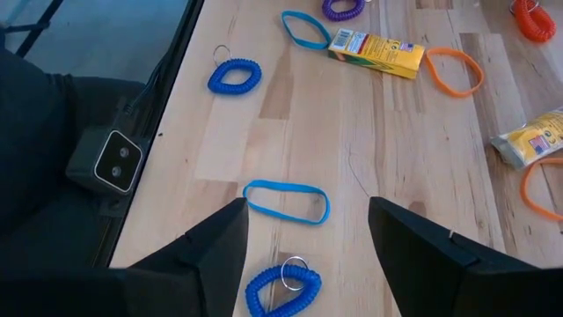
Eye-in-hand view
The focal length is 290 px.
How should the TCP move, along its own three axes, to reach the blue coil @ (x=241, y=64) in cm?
left 6.2, then up 4.2, then forward 23.3

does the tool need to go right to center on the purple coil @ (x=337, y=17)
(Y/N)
Y

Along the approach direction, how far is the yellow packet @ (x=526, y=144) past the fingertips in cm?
12.9

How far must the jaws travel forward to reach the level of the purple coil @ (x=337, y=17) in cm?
28.2

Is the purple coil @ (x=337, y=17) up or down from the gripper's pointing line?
up

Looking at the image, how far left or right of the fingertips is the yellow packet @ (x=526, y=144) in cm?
right 18.8

